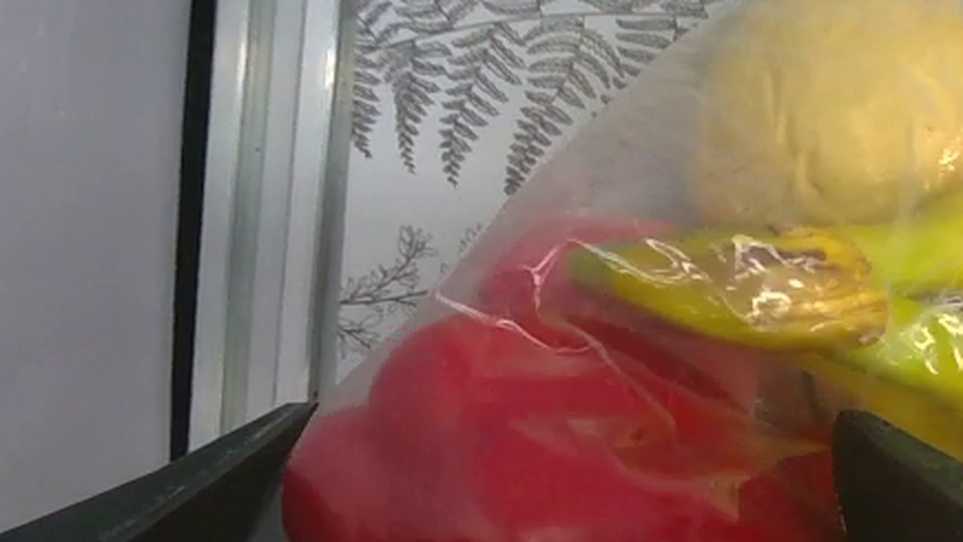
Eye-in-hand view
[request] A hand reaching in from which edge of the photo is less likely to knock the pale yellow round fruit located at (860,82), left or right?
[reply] left
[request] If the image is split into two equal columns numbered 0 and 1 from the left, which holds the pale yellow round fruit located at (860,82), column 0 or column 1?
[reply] column 1
